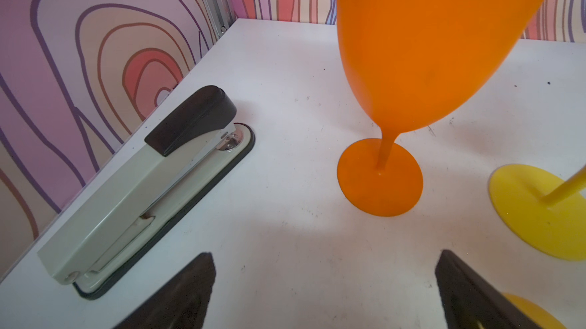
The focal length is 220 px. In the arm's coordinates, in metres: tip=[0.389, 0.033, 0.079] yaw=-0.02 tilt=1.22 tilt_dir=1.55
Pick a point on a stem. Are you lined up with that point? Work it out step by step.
Stem: pixel (582, 179)
Spot straight below the gripper: (319, 302)
Gap right in the picture ≈ 0.175 m
Gap up in the picture ≈ 0.055 m
Picture right, in the arm's axes = (cos(yaw), sin(yaw)) = (cos(-0.02), sin(-0.02)) = (1.000, -0.020)
Picture up, in the arm's axes = (-sin(yaw), cos(yaw)) = (0.020, 1.000)
Move = gap right × picture right + gap up × picture up = 0.175 × (1.000, -0.020) + 0.055 × (0.020, 1.000) = (0.176, 0.052) m
Goal = tip + move = (0.389, 0.033) + (0.176, 0.052) = (0.565, 0.085) m
Length of the move = √(0.176² + 0.052²) = 0.184 m
Lined up (within 0.02 m)? 0.184 ≥ 0.02, so no
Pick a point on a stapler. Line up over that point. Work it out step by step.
Stapler: pixel (196, 146)
Spot straight below the gripper: (319, 302)
Gap right in the picture ≈ -0.096 m
Gap up in the picture ≈ 0.089 m
Picture right, in the arm's axes = (cos(yaw), sin(yaw)) = (cos(-0.02), sin(-0.02)) = (1.000, -0.020)
Picture up, in the arm's axes = (-sin(yaw), cos(yaw)) = (0.020, 1.000)
Move = gap right × picture right + gap up × picture up = -0.096 × (1.000, -0.020) + 0.089 × (0.020, 1.000) = (-0.094, 0.091) m
Goal = tip + move = (0.389, 0.033) + (-0.094, 0.091) = (0.295, 0.124) m
Length of the move = √((-0.094)² + 0.091²) = 0.131 m
Lined up before moving (within 0.02 m)? 0.131 ≥ 0.02, so no
